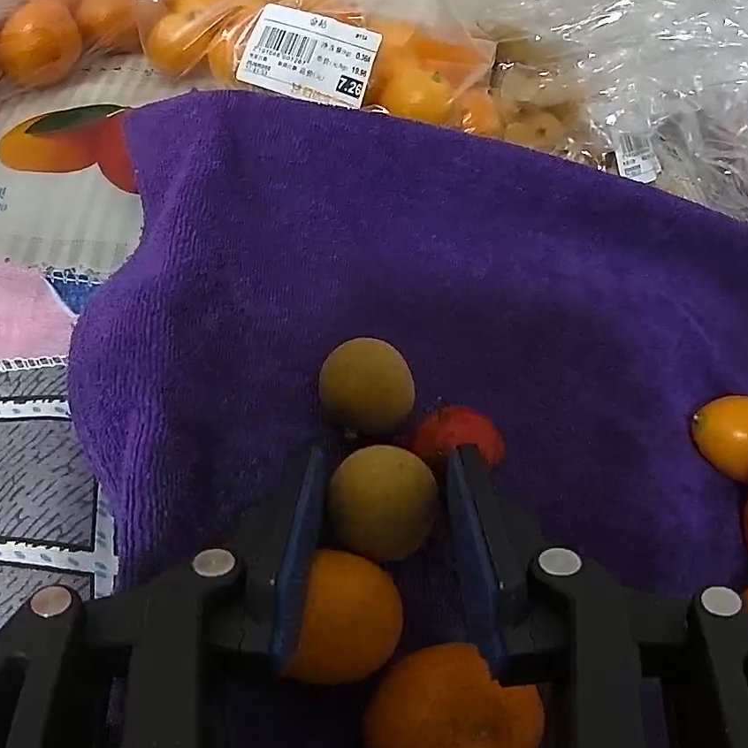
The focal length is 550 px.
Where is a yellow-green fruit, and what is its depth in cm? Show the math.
Location: (366, 380)
Edges: (319, 385), (414, 385)
Size in pixels = 414 - 319 = 95 px
Real size: about 2.4 cm
Depth = focal length * real size / size in pixels = 550 * 2.4 / 95 = 13.9 cm
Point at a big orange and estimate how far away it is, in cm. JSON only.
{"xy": [445, 736], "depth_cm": 8.6}
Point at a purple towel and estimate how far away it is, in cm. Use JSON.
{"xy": [577, 304], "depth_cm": 20.1}
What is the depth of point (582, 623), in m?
0.06
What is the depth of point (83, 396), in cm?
10.8
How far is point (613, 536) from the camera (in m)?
0.15
